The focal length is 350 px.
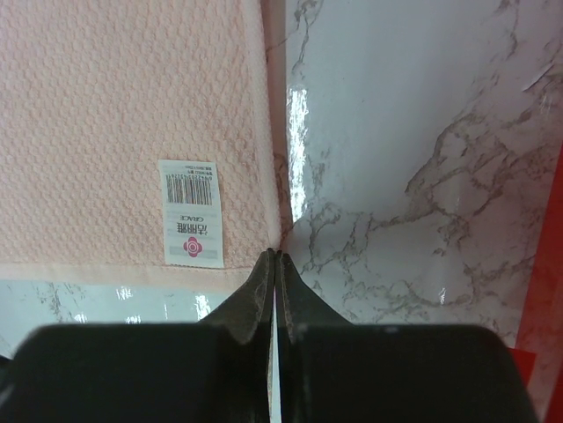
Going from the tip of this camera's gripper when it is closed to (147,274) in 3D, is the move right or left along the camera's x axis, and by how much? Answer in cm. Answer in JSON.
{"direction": "left", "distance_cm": 6.6}

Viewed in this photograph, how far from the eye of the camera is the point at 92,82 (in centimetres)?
15.2

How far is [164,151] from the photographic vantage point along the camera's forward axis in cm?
15.0

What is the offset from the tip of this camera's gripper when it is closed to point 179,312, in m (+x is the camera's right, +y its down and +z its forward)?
(-0.055, 0.036, 0.045)

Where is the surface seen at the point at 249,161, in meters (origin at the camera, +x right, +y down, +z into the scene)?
(-0.013, -0.021, 0.142)

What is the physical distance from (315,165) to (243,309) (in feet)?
0.231

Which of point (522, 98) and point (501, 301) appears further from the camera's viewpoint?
point (501, 301)

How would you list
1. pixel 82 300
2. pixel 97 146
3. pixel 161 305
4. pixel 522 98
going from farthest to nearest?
1. pixel 82 300
2. pixel 161 305
3. pixel 97 146
4. pixel 522 98

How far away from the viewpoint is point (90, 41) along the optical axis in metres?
0.147

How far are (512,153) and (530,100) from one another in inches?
0.65

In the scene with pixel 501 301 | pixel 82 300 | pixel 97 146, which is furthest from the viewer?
pixel 82 300

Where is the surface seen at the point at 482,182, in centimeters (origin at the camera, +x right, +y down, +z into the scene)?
(6.9, -1.0, 11.6)

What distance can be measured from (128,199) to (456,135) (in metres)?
0.142

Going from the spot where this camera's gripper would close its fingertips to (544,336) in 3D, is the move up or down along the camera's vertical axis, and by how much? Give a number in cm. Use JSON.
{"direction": "down", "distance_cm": 2.4}

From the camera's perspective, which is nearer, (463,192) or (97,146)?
(463,192)

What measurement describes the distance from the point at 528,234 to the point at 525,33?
0.207ft

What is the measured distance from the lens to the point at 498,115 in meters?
0.108

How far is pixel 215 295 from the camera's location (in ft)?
0.578

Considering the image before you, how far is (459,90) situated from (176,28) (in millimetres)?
107

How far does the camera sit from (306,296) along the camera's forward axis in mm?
94

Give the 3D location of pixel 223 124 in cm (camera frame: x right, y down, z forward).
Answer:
(-2.3, -3.5, 13.9)

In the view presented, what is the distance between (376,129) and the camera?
0.123m

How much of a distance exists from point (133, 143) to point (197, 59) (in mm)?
49

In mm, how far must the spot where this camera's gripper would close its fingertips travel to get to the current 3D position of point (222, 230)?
28

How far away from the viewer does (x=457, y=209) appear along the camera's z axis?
12.1cm

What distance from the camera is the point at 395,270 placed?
137 mm
